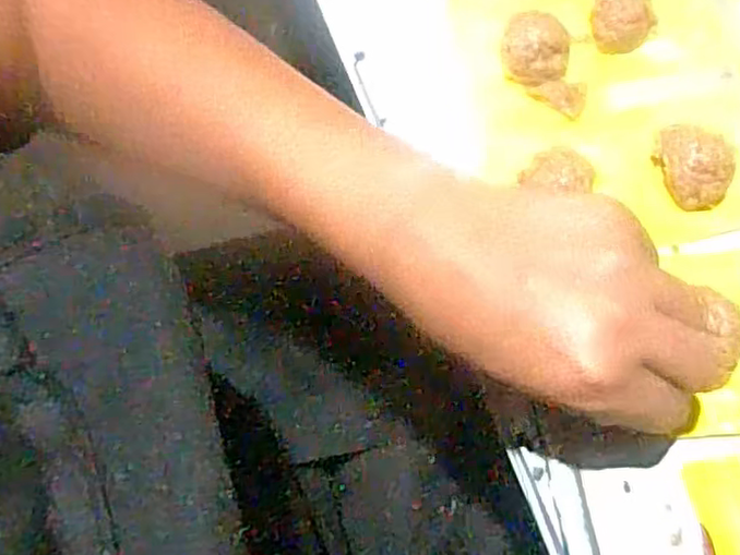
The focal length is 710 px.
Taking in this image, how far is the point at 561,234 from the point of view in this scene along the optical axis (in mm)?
236

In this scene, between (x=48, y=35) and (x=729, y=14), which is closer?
(x=48, y=35)

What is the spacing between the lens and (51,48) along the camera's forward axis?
0.28 meters

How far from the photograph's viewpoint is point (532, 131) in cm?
33.1

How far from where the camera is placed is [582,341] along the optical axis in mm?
226

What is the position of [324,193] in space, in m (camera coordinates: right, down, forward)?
(-0.017, -0.033, 0.271)

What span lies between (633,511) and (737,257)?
11.8 cm

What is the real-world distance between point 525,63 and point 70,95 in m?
0.20

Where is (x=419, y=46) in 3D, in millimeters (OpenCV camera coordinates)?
(26, -120, 356)

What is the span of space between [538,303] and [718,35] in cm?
21.3

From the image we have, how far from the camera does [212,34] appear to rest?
0.962ft

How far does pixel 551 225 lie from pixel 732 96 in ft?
0.54

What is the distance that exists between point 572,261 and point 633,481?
103mm

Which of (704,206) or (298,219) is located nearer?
(298,219)

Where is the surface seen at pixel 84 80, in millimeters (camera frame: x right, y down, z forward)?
(-112, -78, 283)

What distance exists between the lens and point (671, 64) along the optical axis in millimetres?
339

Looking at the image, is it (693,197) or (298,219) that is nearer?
(298,219)

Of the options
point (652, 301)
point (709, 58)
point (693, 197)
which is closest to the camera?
point (652, 301)

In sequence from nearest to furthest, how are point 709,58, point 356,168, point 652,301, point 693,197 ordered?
point 652,301, point 356,168, point 693,197, point 709,58

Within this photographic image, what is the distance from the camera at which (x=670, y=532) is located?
273mm

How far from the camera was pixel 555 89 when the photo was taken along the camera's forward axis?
1.084ft

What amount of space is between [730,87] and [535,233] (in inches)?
6.80

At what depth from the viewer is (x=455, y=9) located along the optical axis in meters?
0.36
